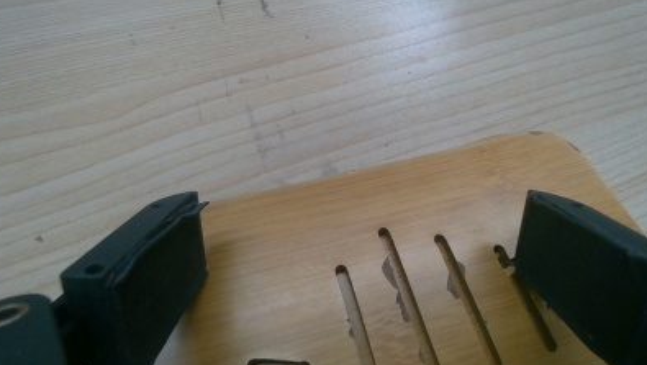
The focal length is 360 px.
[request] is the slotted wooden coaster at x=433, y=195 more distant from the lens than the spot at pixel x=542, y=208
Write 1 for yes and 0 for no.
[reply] 1
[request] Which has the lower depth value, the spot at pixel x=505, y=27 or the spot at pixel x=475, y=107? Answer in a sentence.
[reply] Between the spot at pixel x=505, y=27 and the spot at pixel x=475, y=107, the lens is nearest to the spot at pixel x=475, y=107.
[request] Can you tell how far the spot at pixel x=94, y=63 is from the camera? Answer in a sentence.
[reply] Looking through the camera, the spot at pixel x=94, y=63 is about 156 millimeters away.
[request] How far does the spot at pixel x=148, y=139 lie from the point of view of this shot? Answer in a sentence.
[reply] The spot at pixel x=148, y=139 is at a depth of 134 millimeters.
